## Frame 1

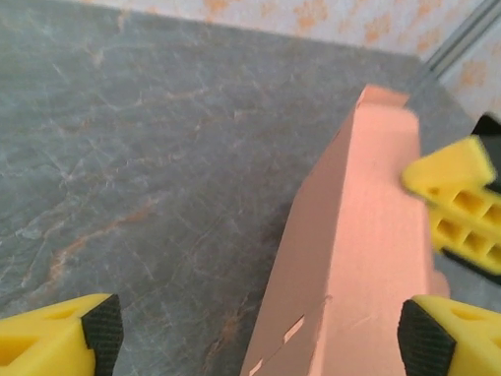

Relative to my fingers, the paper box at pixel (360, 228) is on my right.
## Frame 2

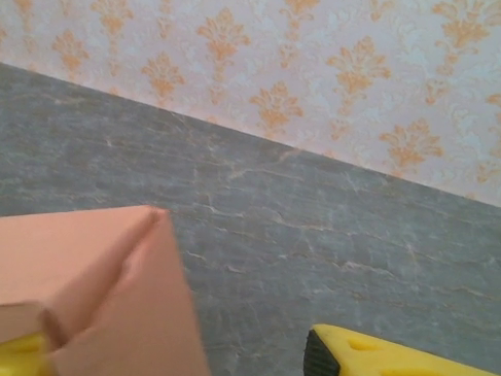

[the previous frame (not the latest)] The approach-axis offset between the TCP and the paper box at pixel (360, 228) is 6.6 centimeters.
